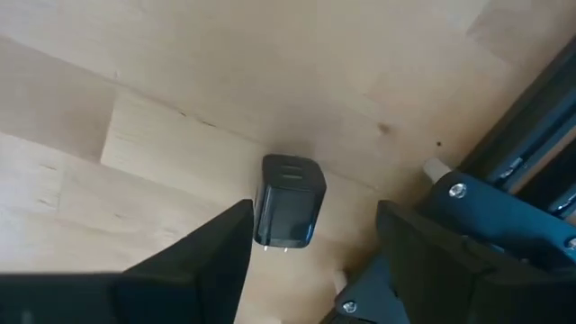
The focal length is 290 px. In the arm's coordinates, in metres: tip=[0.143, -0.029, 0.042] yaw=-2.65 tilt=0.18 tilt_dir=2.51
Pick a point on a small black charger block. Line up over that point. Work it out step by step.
Small black charger block: pixel (288, 202)
Going straight down, the gripper lands at: (306, 175)
Gap right in the image ≈ -0.009 m
Gap up in the image ≈ -0.008 m
Image right, in the arm's axes = (cos(yaw), sin(yaw)) = (cos(-2.65), sin(-2.65)) = (-0.882, -0.472)
Image up, in the arm's axes = (-sin(yaw), cos(yaw)) = (0.472, -0.882)
Move = gap right × image right + gap up × image up = -0.009 × (-0.882, -0.472) + (-0.008) × (0.472, -0.882) = (0.004, 0.011) m
Goal = tip + move = (0.143, -0.029) + (0.004, 0.011) = (0.147, -0.018) m
Length of the move = √(0.004² + 0.011²) = 0.012 m
Lined up before moving (within 0.02 m)? 0.012 < 0.02, so yes
